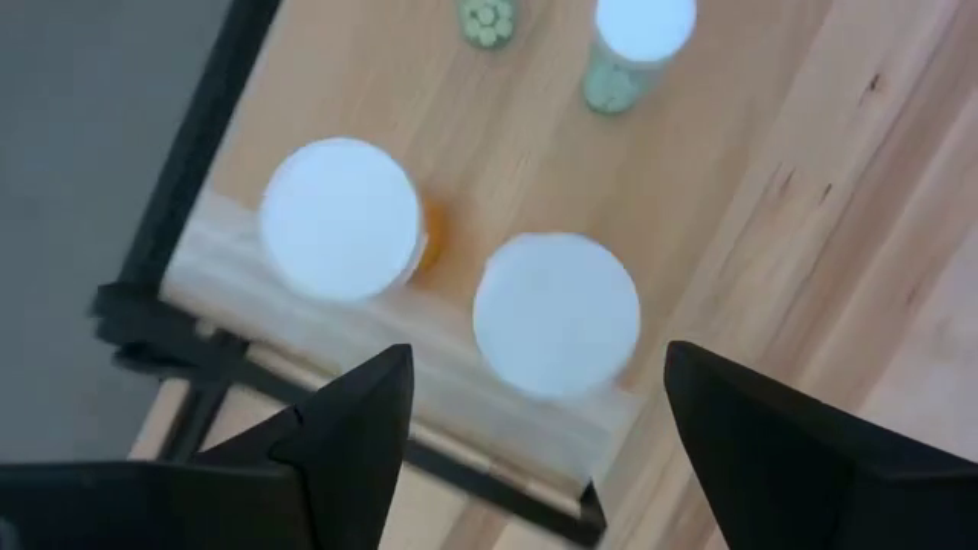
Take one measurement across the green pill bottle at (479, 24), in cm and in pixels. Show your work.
True size ~ 2.0 cm
Edges: (460, 24), (514, 24)
Size in the image = 514 - 460 = 54 px
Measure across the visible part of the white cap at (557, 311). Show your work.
True size ~ 3.8 cm
Edges: (557, 234), (557, 396)
Size in the image = 396 - 234 = 162 px
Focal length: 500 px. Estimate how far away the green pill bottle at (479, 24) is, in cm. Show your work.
Distance from the camera = focal length * true size / size in the image = 500 * 2.0 / 54 = 18.5 cm
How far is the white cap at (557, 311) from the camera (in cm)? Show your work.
Distance from the camera = focal length * true size / size in the image = 500 * 3.8 / 162 = 11.7 cm
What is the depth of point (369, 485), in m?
0.079
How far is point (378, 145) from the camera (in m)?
0.197
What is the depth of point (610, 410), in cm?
19.7
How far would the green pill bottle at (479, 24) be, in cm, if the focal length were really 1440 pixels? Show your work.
Distance from the camera = focal length * true size / size in the image = 1440 * 2.0 / 54 = 53.3 cm
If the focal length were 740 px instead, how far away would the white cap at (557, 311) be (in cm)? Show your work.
Distance from the camera = focal length * true size / size in the image = 740 * 3.8 / 162 = 17.4 cm
